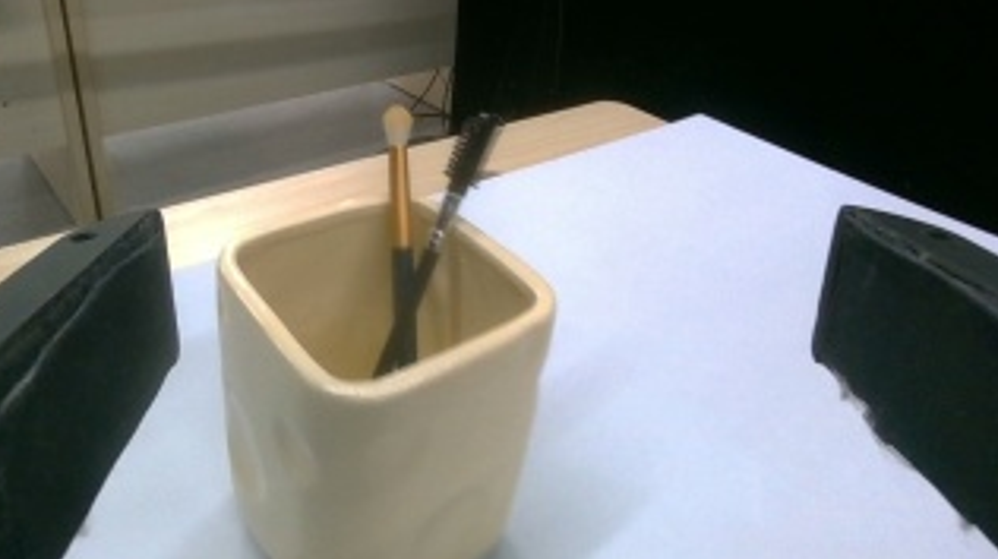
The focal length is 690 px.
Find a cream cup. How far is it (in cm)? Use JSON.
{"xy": [386, 405], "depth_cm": 16.2}
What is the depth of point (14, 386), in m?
0.060
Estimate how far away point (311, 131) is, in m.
1.973
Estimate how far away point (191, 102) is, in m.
1.507
